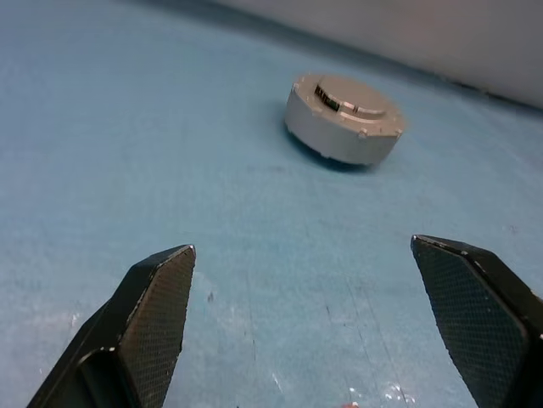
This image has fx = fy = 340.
Q1. Determine the additional camera distance of the spot at pixel x=293, y=196 over the spot at pixel x=109, y=256.
A1. 7.3cm

Q2. Distance of the spot at pixel x=226, y=262 from the lens?
A2. 20.0cm

Q3. Give the 3D distance separating the spot at pixel x=224, y=231 and the spot at pixel x=226, y=262.
A3. 2.3cm

